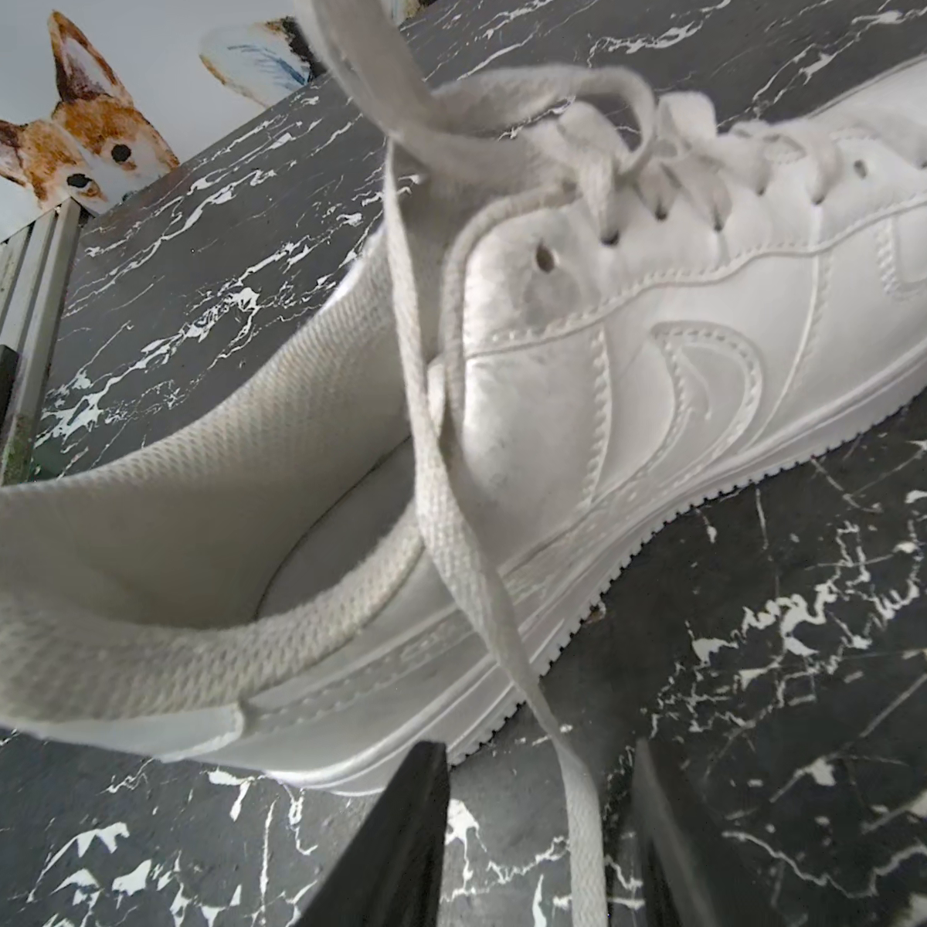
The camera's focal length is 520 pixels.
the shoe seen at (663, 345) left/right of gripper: Right.
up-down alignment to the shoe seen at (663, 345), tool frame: Up by 0.064 m.
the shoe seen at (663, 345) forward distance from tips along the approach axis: 0.034 m.
